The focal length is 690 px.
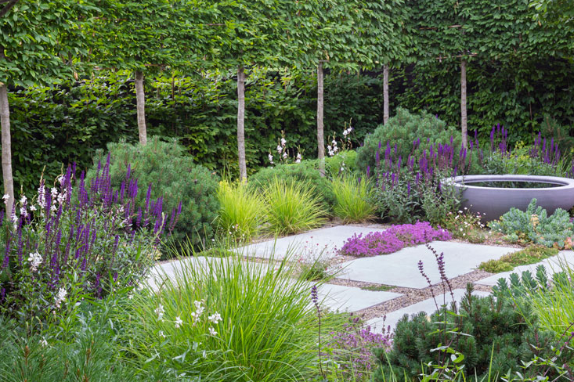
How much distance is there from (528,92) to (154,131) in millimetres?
6645

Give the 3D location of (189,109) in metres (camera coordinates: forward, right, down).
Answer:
(10.36, -1.45, -1.20)

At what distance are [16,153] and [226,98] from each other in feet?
12.7

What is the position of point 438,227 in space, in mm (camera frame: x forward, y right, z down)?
(7402, 1589, 388)

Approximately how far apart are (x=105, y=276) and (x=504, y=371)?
218 cm

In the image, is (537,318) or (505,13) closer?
(537,318)

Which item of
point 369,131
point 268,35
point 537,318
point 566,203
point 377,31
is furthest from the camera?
point 369,131

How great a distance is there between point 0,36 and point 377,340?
4.66m

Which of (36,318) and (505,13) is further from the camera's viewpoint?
(505,13)

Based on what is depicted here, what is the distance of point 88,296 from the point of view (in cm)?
352

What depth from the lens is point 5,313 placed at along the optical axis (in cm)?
335

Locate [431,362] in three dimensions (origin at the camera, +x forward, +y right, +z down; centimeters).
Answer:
(260, 54, 64)

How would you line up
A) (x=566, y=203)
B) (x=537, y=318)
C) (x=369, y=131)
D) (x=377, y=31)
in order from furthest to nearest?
(x=369, y=131), (x=377, y=31), (x=566, y=203), (x=537, y=318)

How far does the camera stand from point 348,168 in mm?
9392

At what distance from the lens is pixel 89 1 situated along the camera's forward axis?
24.0 feet

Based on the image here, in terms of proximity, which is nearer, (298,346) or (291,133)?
(298,346)

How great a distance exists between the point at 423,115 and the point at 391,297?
18.6 feet

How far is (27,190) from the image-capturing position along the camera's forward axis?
8187mm

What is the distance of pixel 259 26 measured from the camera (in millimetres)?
9442

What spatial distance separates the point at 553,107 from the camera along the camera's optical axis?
12.3 metres

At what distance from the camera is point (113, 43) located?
310 inches

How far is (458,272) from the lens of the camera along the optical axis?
5.32 m

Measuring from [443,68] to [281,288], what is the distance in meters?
10.6
